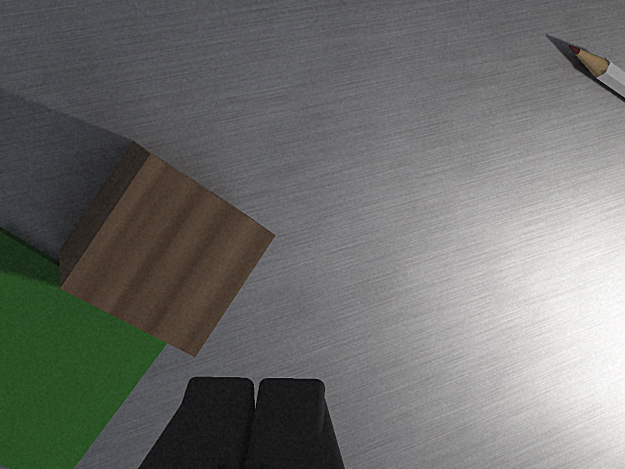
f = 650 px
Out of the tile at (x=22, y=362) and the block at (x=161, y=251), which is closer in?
The block.

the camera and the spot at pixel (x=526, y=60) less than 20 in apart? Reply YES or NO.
YES.

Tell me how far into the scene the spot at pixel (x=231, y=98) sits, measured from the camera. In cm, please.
18.9 cm.

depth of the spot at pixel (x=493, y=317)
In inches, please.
9.5 in.

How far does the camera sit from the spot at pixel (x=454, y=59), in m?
0.212 m.

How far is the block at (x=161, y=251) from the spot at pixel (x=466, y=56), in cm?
12.3 cm.

